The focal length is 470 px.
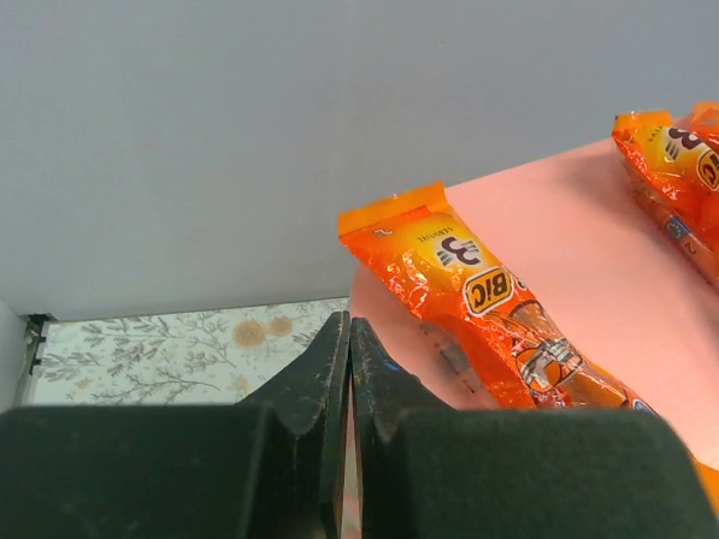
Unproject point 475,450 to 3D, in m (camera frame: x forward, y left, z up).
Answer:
(0.032, -0.008, -0.012)

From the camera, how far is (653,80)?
0.473 metres

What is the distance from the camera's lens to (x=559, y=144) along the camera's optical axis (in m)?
0.518

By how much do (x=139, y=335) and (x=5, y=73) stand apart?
32.4cm

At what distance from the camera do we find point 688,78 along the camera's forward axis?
48.0 cm

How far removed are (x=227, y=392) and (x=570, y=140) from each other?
0.478 meters

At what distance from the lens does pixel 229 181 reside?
46.5 centimetres

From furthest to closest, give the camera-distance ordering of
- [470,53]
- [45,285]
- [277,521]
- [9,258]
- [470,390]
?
[45,285], [9,258], [470,53], [470,390], [277,521]

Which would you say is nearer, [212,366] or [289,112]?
[289,112]

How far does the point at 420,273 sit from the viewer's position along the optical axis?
0.191 m

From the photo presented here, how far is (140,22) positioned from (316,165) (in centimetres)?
19.5

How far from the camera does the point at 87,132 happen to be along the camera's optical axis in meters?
0.390

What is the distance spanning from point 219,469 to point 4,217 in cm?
53.0

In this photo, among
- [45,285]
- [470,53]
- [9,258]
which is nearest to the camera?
[470,53]

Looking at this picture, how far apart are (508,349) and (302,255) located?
1.383ft

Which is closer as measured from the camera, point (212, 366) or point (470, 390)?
point (470, 390)

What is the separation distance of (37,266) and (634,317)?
55.5cm

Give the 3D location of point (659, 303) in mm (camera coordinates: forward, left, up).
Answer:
(232, -148, -17)

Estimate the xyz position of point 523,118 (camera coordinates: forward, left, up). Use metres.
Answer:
(0.479, -0.166, 0.154)

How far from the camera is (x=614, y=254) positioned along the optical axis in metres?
0.248

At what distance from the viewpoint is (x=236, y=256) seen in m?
0.551

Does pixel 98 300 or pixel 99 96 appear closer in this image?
pixel 99 96

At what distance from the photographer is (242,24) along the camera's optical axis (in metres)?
0.350
